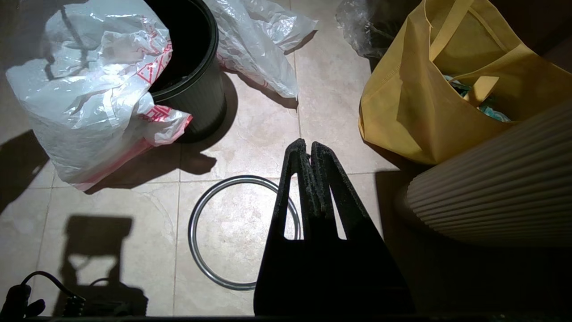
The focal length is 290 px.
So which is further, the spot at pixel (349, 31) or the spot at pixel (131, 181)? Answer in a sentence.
The spot at pixel (349, 31) is deeper.
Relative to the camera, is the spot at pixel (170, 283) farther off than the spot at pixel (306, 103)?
Nope
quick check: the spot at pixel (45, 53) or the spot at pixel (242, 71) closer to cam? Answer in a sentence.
Pretty sure it's the spot at pixel (45, 53).
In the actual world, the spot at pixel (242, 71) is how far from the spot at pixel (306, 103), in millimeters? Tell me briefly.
Looks like 186 millimeters.
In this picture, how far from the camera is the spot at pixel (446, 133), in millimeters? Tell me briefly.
529 millimeters or so.
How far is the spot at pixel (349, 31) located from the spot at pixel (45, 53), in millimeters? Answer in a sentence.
I get 708 millimeters.
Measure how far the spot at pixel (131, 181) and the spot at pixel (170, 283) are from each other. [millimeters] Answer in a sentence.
I get 260 millimeters.
